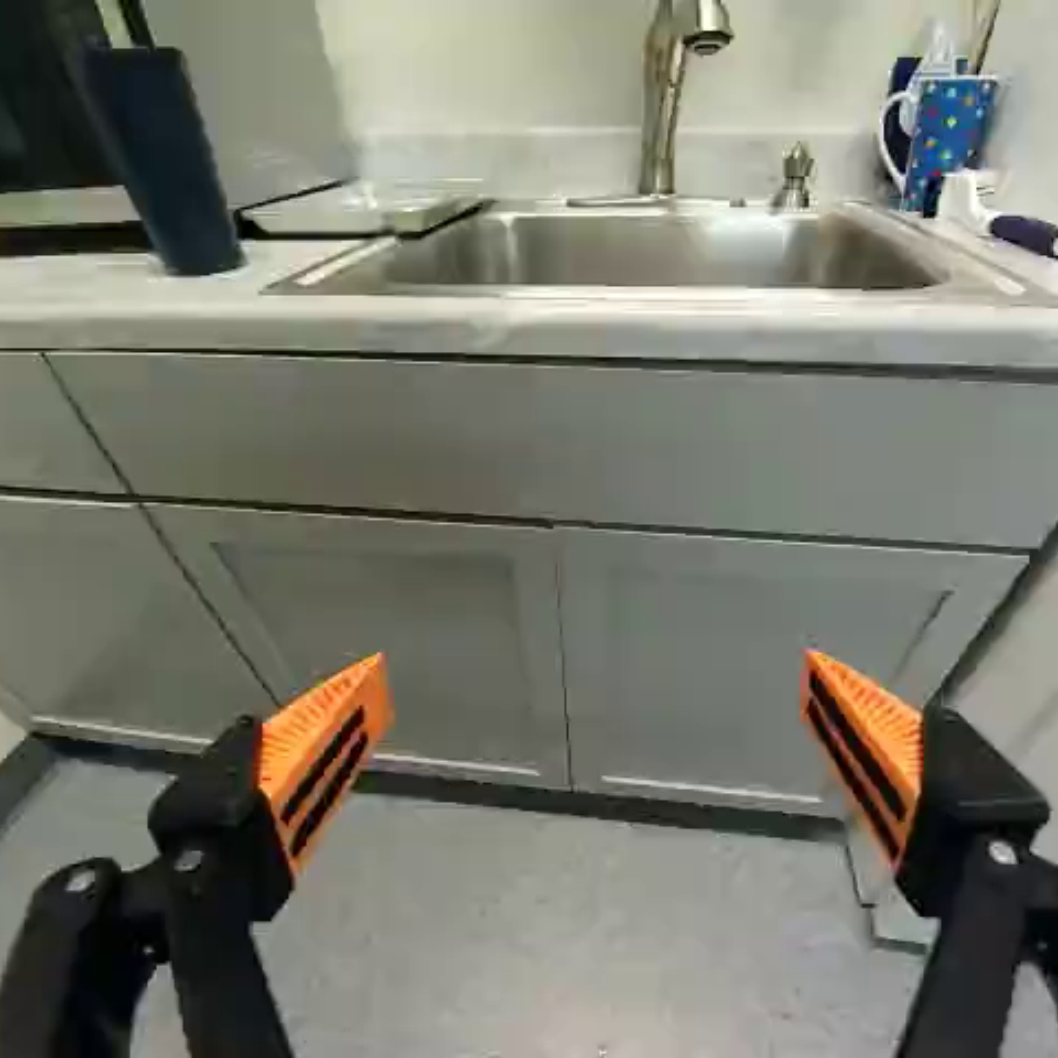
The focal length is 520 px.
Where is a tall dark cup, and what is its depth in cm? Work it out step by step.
Position in the image: (159, 162)
Edges: (117, 173), (209, 143)
Apparent size = √((209 − 117)² + (173 − 143)²) = 97 px
Real size ≈ 7.6 cm
Depth = focal length × real size / apparent size = 520 × 7.6 / 97 = 40.7 cm
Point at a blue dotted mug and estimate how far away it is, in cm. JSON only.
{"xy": [946, 131], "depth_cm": 58.3}
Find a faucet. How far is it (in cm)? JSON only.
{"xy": [666, 102], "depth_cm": 61.2}
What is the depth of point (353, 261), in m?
0.490
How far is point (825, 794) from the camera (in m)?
0.714
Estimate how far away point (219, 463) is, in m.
0.478
